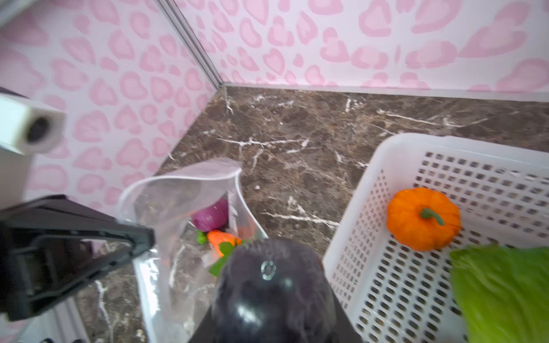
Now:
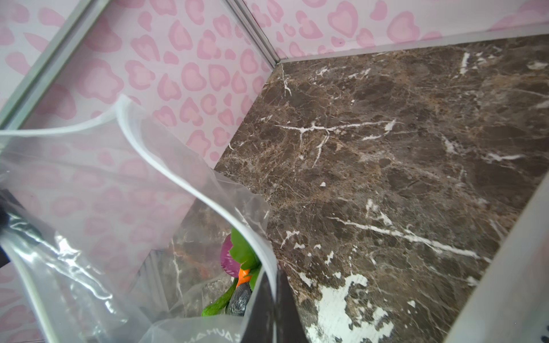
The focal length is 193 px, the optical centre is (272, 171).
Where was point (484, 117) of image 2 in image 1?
[357, 139]
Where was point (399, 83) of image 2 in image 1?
[312, 113]
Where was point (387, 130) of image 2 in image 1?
[303, 146]
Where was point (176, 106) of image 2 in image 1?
[111, 112]
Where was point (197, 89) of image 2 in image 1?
[137, 98]
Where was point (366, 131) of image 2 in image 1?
[289, 146]
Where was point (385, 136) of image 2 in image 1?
[302, 150]
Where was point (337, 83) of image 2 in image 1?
[270, 109]
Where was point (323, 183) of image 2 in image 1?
[257, 186]
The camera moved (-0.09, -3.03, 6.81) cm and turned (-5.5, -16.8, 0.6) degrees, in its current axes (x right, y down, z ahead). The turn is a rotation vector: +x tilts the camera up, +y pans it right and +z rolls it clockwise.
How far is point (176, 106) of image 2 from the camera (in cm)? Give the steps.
Match in image 1: (111, 112)
Lens distortion: small
Corrected for the turn = (111, 112) rotated by (5.5, 16.8, -0.6) degrees = (186, 104)
Shift in x = 186 - 176 = 10 px
Pixels from centre = 186 - 272 = -86 px
Depth = (focal length * move right - pixels from centre * move ahead) / shift = (193 * (-0.09) - (-86) * 6.81) / 10 = (-17.37 - (-585.66)) / 10 = 568.29 / 10 = 56.8 cm
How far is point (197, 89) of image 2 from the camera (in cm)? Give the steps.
Match in image 1: (137, 98)
Lens distortion: small
Corrected for the turn = (137, 98) rotated by (5.5, 16.8, -0.6) degrees = (205, 89)
Shift in x = 205 - 197 = 8 px, too small to triangulate
Depth by eye ~ 57.7 cm
